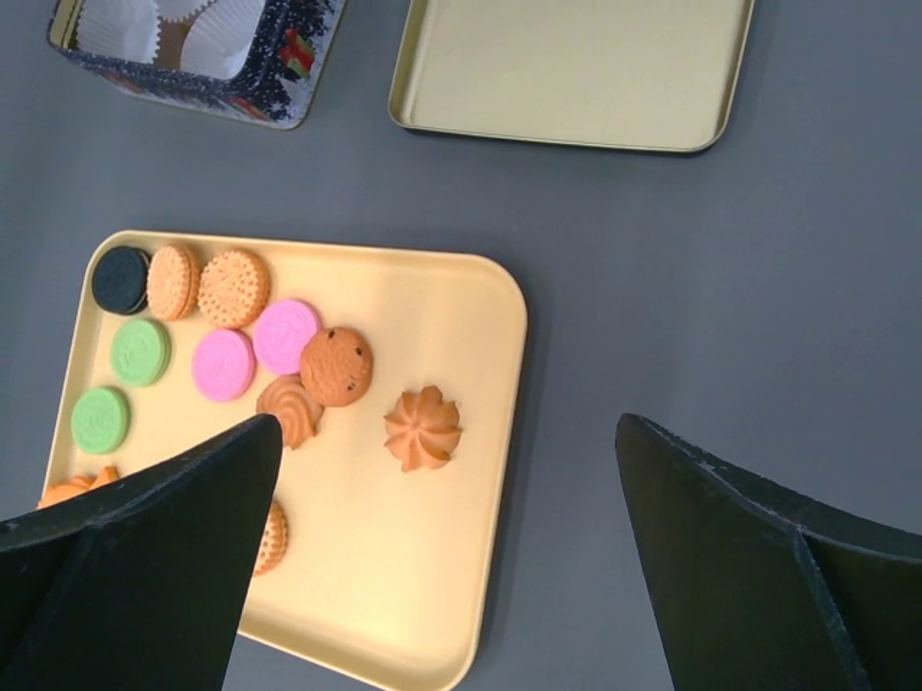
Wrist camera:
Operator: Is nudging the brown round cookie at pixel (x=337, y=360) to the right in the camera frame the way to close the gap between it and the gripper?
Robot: yes
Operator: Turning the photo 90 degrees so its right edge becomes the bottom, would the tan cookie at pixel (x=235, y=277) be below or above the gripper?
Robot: above
